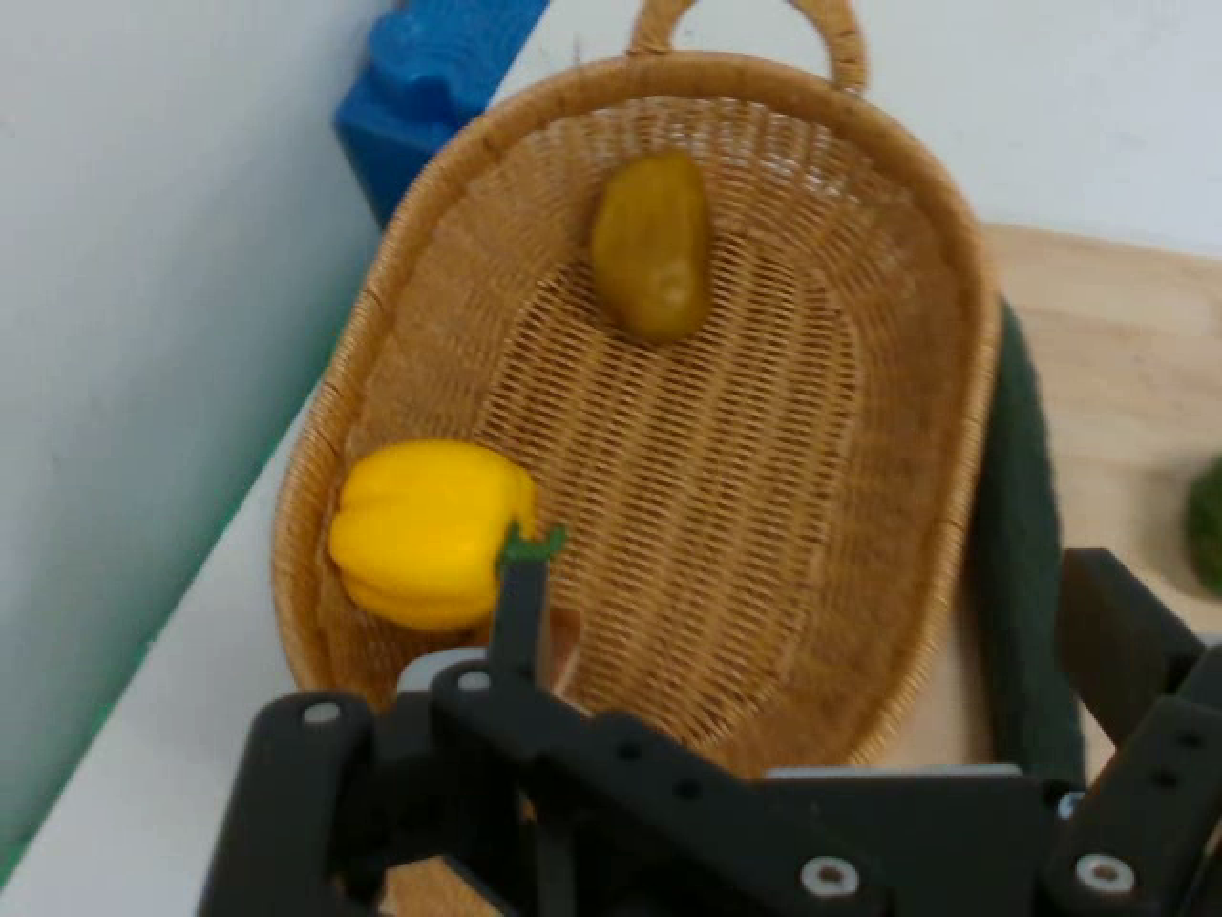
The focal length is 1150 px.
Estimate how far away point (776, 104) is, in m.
0.544
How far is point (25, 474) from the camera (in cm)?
62.5
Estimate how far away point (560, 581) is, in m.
0.511
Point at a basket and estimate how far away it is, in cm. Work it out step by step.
Pixel: (757, 482)
Edges: (355, 306), (984, 424)
Size in pixels = sqrt((984 - 355)**2 + (424 - 306)**2) = 640 px
Real size ~ 26.3 cm
Distance = focal length * real size / size in pixels = 1150 * 26.3 / 640 = 47.3 cm
